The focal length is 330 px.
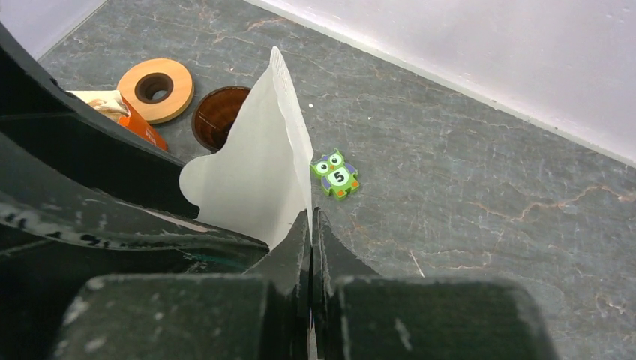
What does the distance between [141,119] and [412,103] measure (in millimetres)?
408

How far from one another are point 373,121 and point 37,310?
0.490m

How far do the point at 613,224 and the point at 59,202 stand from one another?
2.065 ft

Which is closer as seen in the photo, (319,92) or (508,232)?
(508,232)

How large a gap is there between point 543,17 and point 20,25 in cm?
84.5

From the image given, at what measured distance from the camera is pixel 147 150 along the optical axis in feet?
0.408

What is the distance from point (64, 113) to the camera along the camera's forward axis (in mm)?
102

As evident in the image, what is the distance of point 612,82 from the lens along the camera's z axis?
44.1cm

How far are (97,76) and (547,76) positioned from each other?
72.6cm

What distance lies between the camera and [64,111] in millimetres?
102

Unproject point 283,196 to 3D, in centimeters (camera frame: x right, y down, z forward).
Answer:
(-1.4, 0.7, 14.0)

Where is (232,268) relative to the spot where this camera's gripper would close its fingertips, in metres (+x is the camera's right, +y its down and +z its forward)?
(-0.030, 0.016, -0.026)

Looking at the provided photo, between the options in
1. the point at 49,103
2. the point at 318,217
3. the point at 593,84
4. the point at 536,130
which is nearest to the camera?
the point at 49,103

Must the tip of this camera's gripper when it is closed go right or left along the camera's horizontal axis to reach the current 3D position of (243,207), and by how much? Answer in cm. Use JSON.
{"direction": "left", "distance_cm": 3.0}

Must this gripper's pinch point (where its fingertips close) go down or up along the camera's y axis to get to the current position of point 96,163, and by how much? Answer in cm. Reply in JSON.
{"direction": "up", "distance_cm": 2.3}

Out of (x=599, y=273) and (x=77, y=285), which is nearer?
(x=77, y=285)

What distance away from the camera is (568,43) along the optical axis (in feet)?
1.410

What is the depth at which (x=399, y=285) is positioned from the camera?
0.033m

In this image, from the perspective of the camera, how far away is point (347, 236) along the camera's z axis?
45.4cm

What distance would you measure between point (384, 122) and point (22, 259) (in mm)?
498

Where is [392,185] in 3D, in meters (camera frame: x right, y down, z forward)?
(0.114, 0.007, 0.484)

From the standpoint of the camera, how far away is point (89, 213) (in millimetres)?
72

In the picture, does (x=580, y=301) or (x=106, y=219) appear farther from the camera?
(x=580, y=301)

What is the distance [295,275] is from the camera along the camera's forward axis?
7.6cm

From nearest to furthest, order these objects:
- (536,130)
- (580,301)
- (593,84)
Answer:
(580,301) < (593,84) < (536,130)

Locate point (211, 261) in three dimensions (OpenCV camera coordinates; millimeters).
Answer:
(-37, 28, 113)

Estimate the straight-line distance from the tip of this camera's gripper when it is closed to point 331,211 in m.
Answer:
0.320
